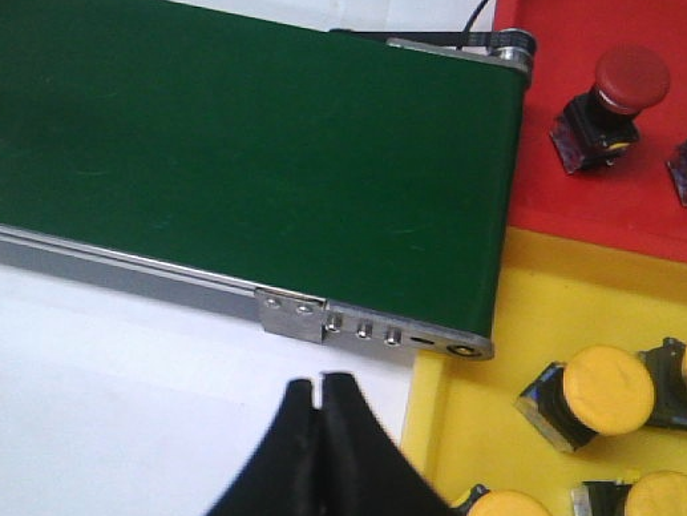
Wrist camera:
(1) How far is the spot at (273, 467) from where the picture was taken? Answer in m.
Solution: 0.083m
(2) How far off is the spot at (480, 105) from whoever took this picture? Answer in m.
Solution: 0.343m
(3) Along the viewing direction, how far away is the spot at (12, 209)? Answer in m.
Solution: 0.309m
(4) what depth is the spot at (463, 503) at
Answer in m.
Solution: 0.314m
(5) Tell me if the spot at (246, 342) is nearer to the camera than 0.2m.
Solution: no
